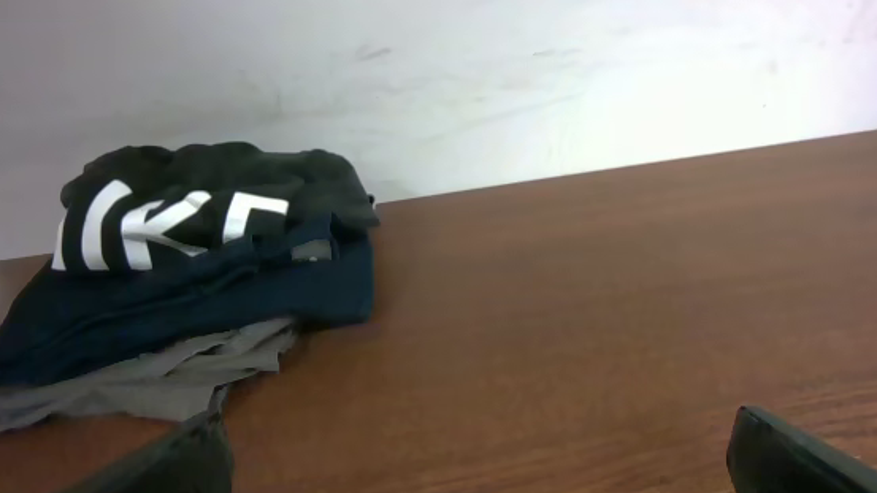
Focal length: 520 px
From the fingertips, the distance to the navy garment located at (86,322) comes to 0.36 metres.
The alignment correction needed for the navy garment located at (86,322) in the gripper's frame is 0.27 metres to the left and 0.12 metres down.
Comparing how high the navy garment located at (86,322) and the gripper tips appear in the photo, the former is higher.
